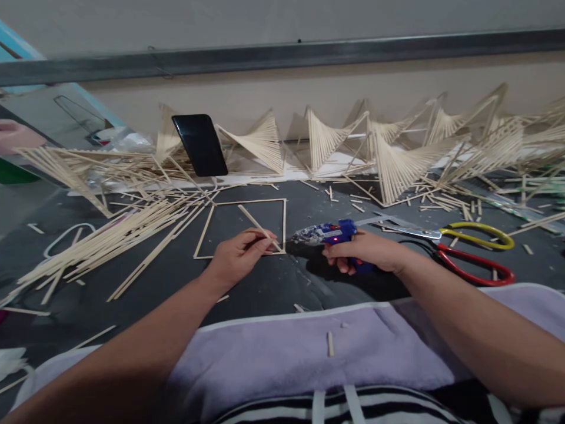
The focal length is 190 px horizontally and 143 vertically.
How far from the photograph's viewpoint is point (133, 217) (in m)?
0.42

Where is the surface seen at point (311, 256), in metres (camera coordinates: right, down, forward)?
(0.052, 0.104, 0.323)

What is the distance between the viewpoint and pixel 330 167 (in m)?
0.49

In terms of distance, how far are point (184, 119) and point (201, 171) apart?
0.13m

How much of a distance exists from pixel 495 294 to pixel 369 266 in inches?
7.70

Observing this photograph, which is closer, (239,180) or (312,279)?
(312,279)

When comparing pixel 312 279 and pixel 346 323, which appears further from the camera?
pixel 312 279

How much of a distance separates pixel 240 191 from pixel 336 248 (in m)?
0.30

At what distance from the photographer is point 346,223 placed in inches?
10.00

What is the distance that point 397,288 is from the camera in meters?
0.28

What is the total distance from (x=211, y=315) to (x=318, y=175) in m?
0.42

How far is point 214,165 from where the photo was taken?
17.16 inches

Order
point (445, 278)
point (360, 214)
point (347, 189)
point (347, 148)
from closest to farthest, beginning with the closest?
point (445, 278)
point (360, 214)
point (347, 189)
point (347, 148)

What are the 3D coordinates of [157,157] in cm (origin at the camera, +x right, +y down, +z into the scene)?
(-30.1, -17.7, 47.7)

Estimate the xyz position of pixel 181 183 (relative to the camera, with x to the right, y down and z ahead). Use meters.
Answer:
(-0.250, -0.094, 0.488)

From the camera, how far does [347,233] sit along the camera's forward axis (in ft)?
0.84

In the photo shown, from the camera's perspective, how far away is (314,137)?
0.43 metres

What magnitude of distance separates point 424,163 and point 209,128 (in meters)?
0.43

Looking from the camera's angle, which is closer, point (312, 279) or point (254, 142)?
point (312, 279)

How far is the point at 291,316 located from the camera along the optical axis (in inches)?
10.10

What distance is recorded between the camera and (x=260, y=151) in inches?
17.66

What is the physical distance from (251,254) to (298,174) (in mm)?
311

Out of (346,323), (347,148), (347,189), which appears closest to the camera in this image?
(346,323)
